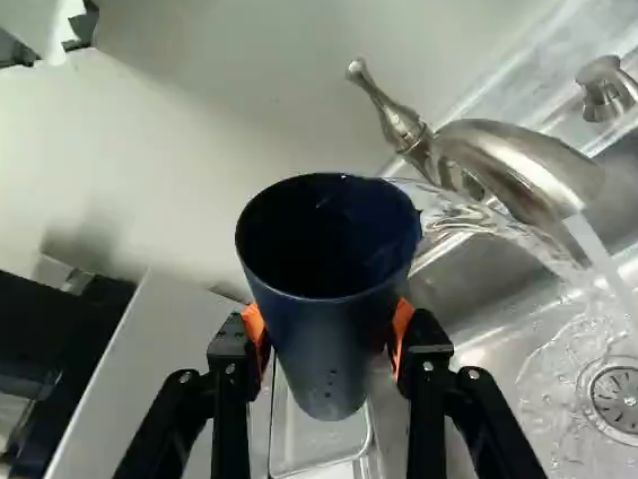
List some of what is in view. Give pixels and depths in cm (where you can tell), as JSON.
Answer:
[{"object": "dark blue cup", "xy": [328, 348]}, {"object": "drain", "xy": [631, 401]}, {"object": "faucet", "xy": [519, 165], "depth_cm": 16.7}]

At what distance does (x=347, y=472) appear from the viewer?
354 mm

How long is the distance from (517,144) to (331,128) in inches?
12.21

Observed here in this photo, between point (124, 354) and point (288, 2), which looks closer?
point (288, 2)

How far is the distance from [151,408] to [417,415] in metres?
0.10

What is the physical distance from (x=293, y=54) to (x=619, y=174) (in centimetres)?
44.8

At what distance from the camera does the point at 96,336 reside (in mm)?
421

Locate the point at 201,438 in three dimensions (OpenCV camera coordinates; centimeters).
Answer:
(-17.9, 30.4, 39.9)

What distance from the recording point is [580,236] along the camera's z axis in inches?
6.84

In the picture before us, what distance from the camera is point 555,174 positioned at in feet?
0.51

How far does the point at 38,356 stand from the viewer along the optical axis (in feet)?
1.21

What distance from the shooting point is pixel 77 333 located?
0.41m

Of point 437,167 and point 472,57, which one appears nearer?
point 437,167

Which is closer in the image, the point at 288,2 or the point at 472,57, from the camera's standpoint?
the point at 288,2

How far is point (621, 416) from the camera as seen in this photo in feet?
1.06

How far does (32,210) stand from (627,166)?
36.60 inches

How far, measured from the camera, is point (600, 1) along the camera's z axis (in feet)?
1.05

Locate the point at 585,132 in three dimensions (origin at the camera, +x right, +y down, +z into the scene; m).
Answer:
(0.339, -0.136, 0.332)
